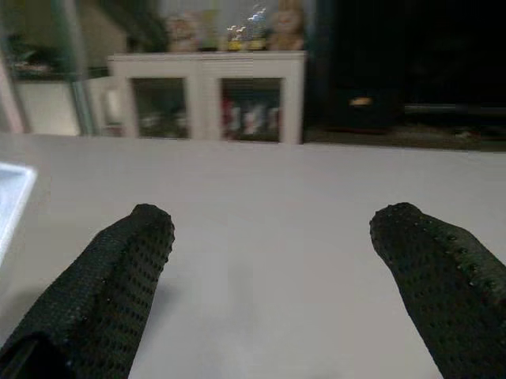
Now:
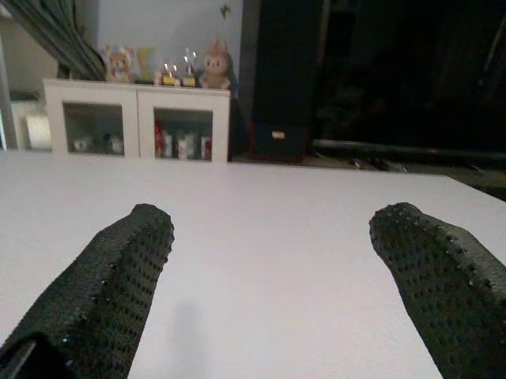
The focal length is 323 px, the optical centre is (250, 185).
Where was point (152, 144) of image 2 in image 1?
[218, 119]
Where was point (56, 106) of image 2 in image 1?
[124, 83]
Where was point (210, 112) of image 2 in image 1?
[280, 79]
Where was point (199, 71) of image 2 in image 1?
[269, 31]
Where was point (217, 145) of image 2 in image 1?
[289, 117]
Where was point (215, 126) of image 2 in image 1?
[285, 96]
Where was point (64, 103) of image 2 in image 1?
[131, 79]
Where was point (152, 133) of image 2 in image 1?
[218, 106]
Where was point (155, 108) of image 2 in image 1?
[220, 78]
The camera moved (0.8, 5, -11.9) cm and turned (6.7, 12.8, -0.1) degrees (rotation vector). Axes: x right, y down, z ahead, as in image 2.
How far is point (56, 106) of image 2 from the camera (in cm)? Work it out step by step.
Same point in image 1: (124, 83)
Lens distortion: small
Corrected for the turn = (124, 83) rotated by (-6.7, -12.8, 0.1) degrees = (37, 113)
Disparity in x = 37 − 56 = -19 px
Pixels from centre = 37 − 250 = -213 px
Depth = (focal length × move right − pixels from centre × move ahead) / disparity = (323 × 0.8 − (-213) × (-11.9)) / (-19) = (258.4 − 2534.7) / (-19) = -2276.3 / (-19) = 119.8 cm
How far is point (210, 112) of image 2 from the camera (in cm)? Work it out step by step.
Same point in image 1: (280, 79)
Lens distortion: small
Corrected for the turn = (280, 79) rotated by (-6.7, -12.8, 0.1) degrees = (208, 119)
Disparity in y = 119 − 112 = 7 px, too small to triangulate
Depth by eye ≈ 121.2 cm
